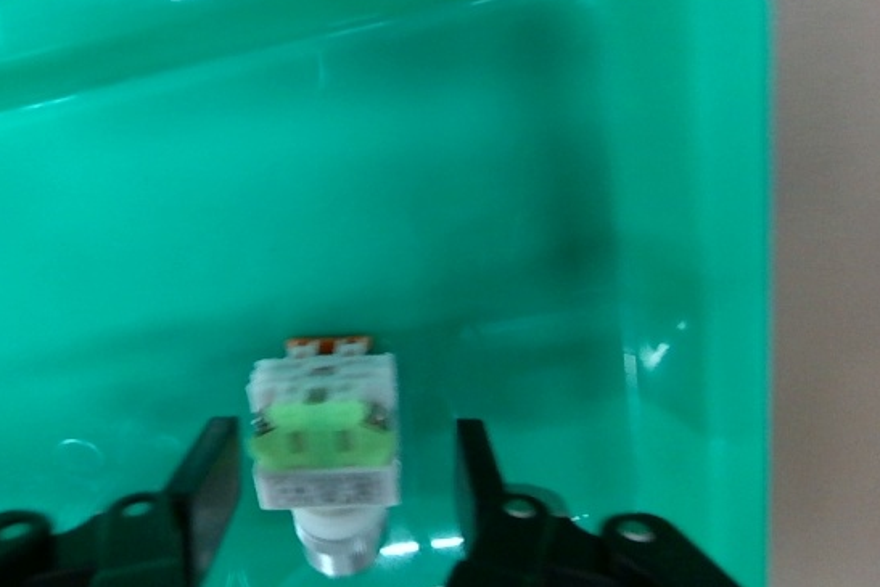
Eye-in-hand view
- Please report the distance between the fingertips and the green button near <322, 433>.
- Around 14 mm.
